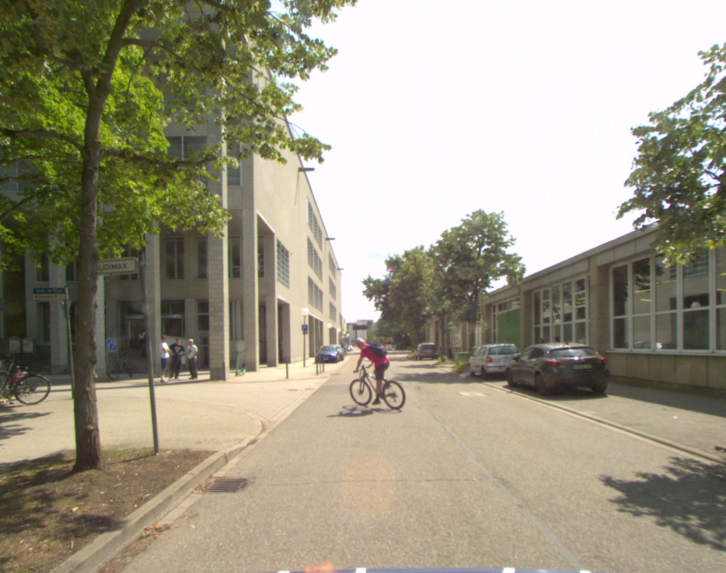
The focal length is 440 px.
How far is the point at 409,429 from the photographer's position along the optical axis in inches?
329

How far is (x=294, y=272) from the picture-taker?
1441 inches

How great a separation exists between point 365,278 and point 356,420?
224 feet

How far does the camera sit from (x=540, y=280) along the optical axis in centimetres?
2154

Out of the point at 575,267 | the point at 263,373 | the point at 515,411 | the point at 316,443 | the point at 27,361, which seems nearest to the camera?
the point at 316,443

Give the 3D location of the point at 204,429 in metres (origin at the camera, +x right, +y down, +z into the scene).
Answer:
(-3.11, 2.78, 8.26)

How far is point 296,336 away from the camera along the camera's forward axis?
120ft

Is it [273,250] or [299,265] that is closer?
[273,250]

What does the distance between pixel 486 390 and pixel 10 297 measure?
33083mm

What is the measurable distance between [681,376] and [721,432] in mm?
5274

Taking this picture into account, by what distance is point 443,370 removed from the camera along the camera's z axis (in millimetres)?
26392

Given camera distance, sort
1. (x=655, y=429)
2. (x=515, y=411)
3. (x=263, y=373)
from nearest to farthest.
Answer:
1. (x=655, y=429)
2. (x=515, y=411)
3. (x=263, y=373)

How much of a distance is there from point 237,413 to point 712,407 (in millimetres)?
11260

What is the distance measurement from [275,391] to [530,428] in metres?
9.84

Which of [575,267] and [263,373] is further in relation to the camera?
[263,373]

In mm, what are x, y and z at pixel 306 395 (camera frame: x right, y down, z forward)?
(-1879, 3633, 14220)

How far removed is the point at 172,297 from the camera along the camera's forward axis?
29.6 m

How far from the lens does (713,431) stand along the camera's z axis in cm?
740

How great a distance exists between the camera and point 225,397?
528 inches

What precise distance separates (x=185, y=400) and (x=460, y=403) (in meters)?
7.94

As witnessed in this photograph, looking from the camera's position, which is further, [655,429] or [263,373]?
[263,373]

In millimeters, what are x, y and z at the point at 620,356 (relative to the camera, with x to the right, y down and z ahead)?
(8955, 2434, 15041)

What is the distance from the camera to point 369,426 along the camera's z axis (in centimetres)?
858
